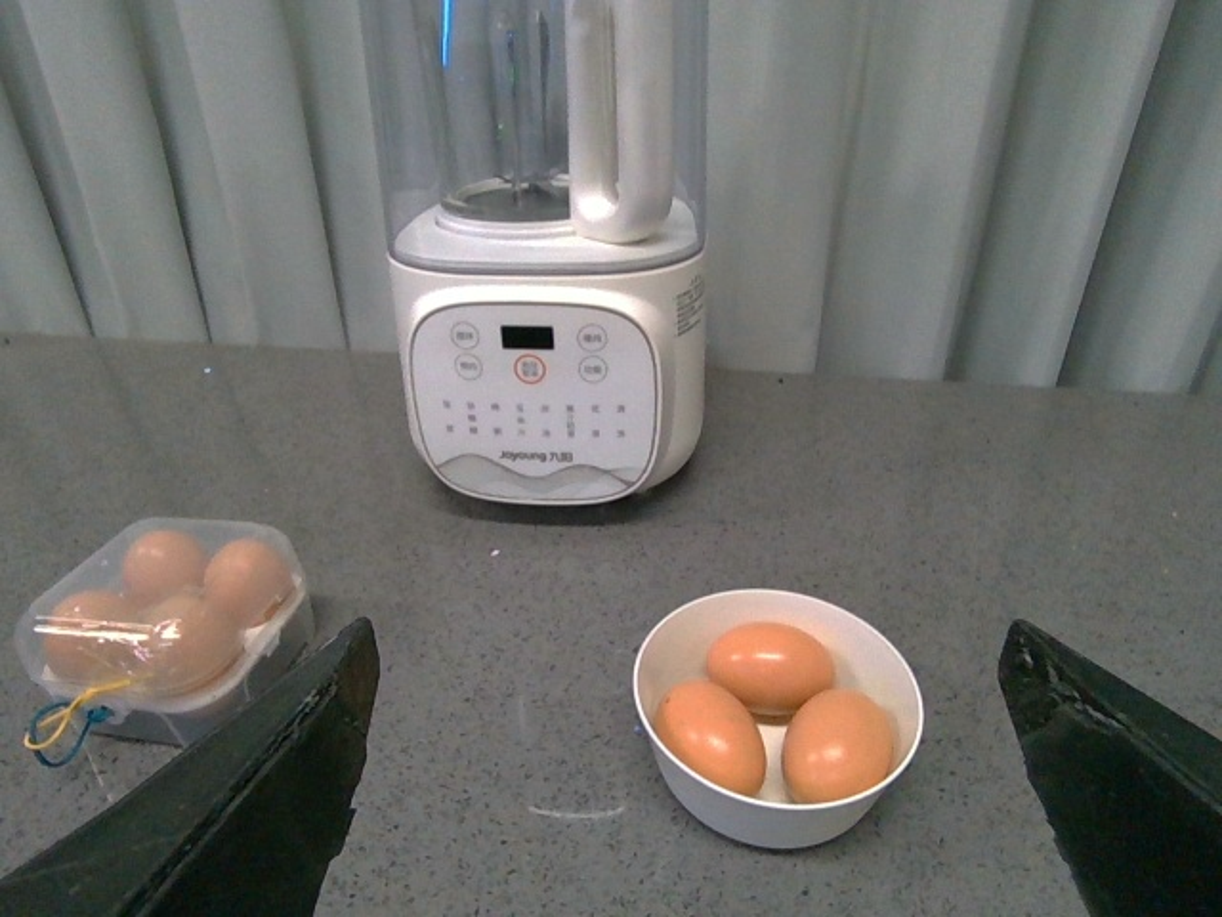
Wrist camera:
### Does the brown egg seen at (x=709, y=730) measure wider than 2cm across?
Yes

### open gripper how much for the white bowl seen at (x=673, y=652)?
11.6cm

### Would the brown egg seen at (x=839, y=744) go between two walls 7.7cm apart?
Yes

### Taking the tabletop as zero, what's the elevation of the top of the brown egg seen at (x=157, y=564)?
6.2cm

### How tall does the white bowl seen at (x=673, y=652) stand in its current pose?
4.6cm

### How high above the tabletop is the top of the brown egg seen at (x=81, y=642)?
5.9cm

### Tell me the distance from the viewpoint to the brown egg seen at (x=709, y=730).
30.6cm

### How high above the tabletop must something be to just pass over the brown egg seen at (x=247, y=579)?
5.9cm

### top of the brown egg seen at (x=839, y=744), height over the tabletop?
4.2cm

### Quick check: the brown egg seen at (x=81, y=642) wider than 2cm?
Yes

